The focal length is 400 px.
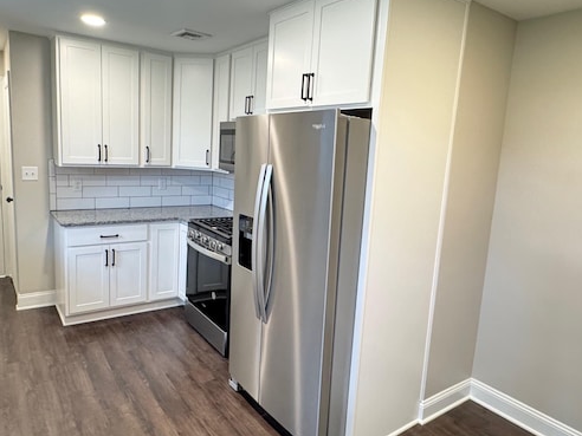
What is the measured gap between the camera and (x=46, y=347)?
3.03 m

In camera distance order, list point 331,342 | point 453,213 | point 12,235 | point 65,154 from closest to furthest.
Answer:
point 331,342, point 453,213, point 65,154, point 12,235

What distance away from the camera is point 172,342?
325 centimetres

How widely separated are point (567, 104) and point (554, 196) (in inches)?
20.6

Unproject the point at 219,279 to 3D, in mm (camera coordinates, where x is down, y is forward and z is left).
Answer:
(469, 3078, 549)

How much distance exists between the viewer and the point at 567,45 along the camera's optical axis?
2272 mm

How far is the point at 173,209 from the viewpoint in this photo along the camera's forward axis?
4130 millimetres

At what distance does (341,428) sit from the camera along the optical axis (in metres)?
2.13

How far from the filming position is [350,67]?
1978mm

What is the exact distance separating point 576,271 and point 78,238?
3468 millimetres

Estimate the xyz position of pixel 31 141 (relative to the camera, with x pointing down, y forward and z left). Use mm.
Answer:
(-681, 3503, 2295)

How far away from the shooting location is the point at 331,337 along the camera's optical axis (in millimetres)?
1983

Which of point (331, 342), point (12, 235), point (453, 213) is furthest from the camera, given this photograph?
point (12, 235)

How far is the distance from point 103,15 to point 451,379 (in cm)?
339

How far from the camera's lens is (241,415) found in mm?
2431

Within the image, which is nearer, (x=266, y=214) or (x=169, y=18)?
(x=266, y=214)

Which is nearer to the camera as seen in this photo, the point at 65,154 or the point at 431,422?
the point at 431,422

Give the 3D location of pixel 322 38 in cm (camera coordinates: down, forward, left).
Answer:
(-95, 212, -17)

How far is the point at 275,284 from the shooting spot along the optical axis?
220 centimetres

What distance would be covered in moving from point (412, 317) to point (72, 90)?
3.17m

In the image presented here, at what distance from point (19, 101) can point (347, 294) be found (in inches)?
129

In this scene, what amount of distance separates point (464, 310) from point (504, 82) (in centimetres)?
145

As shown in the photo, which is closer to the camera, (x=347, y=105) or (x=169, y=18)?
(x=347, y=105)
